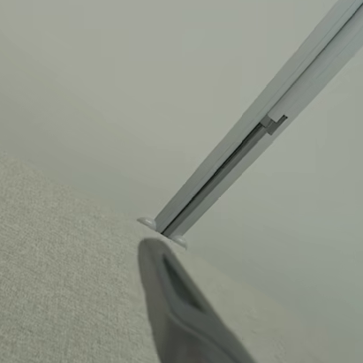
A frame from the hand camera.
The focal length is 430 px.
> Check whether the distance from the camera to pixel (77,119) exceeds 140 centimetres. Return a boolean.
False
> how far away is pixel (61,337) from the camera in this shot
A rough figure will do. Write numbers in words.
Twenty-four centimetres.
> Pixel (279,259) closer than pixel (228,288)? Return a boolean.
False
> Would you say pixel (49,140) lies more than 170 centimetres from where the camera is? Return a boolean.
False
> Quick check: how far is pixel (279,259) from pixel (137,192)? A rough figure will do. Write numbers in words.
Thirty centimetres.
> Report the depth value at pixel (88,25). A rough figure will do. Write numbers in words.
Sixty-four centimetres.
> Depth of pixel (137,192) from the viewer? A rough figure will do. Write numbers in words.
Seventy-six centimetres.
